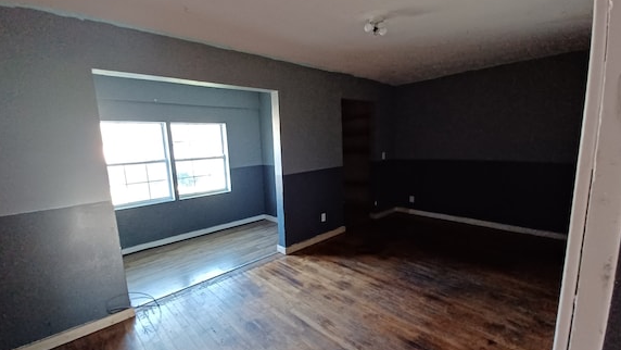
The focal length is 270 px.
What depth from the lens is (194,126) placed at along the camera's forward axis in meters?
4.38

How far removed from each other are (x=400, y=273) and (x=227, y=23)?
2899 mm

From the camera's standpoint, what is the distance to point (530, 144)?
3.78m

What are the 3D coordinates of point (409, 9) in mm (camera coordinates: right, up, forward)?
(753, 1254, 2061)

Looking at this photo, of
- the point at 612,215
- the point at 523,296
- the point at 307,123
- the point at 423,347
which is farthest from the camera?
the point at 307,123

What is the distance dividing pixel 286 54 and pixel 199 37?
37.0 inches

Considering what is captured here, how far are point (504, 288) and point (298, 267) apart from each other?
6.78 feet

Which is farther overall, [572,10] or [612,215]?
[572,10]

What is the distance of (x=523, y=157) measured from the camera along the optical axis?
152 inches

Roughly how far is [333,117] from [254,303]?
2.65 meters

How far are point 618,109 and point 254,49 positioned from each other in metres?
2.92

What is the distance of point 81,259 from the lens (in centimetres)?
212

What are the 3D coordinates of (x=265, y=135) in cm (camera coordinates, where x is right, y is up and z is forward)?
(-84, 74, 504)

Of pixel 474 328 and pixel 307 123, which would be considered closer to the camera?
pixel 474 328

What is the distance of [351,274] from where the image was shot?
2922 millimetres

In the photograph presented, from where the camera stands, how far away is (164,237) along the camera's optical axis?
13.3 feet

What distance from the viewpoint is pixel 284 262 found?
3273 mm

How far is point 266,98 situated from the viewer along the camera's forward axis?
4824 mm

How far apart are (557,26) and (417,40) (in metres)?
1.23

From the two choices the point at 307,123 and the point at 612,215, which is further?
the point at 307,123

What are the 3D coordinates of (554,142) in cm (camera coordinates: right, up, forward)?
(325, 42, 359)

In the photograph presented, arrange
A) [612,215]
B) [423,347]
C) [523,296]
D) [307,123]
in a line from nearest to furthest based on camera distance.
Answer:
[612,215] → [423,347] → [523,296] → [307,123]

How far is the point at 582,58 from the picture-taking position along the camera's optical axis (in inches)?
130
